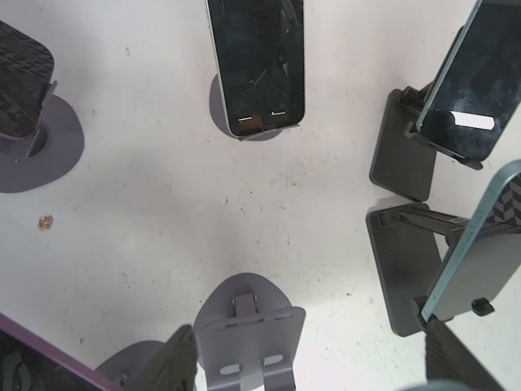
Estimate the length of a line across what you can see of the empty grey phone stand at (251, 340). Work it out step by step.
True size ≈ 8.7 cm
Edges: (241, 273), (259, 387)
Size in pixels = √((259 - 241)² + (387 - 273)²) = 115 px
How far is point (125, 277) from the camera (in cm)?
25.2
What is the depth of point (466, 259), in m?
0.20
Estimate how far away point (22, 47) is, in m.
0.21
